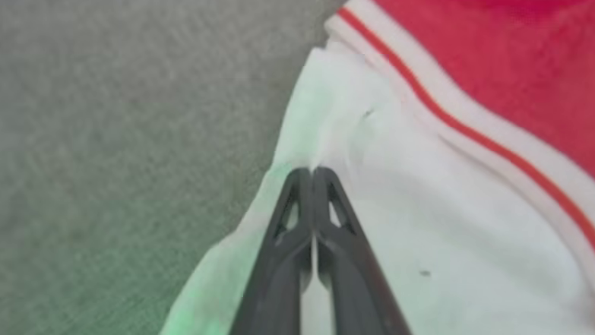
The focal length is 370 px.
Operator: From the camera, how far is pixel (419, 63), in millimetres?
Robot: Approximately 131 millimetres.
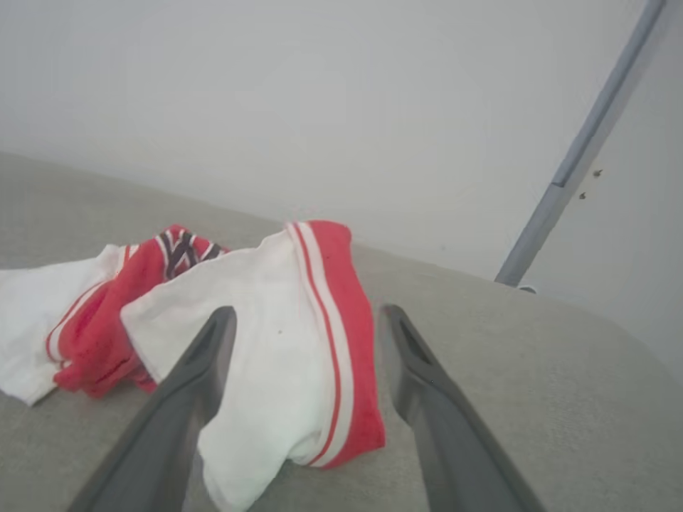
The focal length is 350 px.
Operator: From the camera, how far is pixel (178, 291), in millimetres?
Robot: Approximately 176 millimetres.
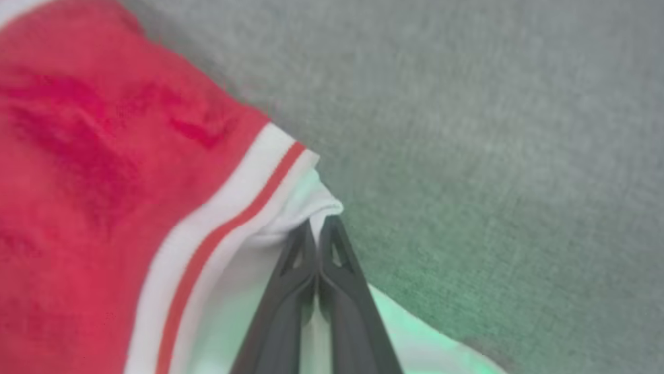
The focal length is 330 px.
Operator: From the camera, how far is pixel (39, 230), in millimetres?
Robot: Approximately 101 millimetres.
